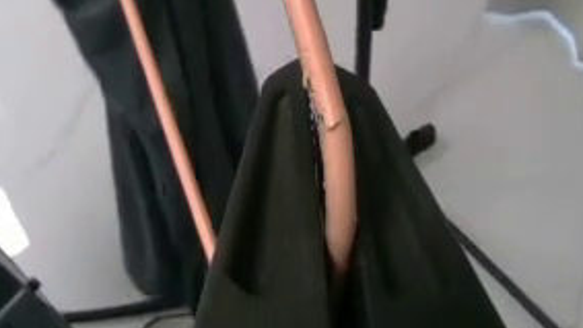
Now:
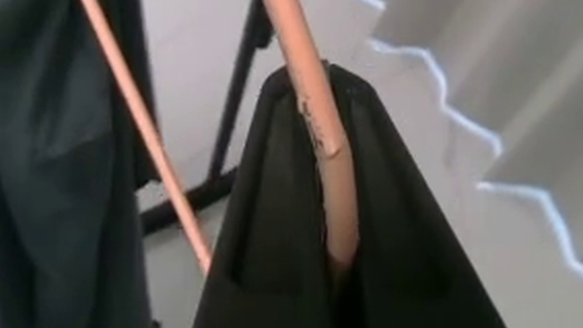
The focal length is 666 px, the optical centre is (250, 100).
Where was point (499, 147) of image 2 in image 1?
out of view
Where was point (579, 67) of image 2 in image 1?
out of view
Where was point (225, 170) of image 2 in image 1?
hidden
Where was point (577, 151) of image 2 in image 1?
out of view
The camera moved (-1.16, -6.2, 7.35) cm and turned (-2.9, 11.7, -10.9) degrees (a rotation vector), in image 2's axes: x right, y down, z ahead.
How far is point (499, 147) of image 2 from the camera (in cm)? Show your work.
Match in image 1: out of view, so can't triangulate
Depth by eye ≈ 141.9 cm
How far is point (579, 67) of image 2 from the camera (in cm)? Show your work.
Match in image 1: out of view, so can't triangulate
Depth by eye ≈ 115.1 cm
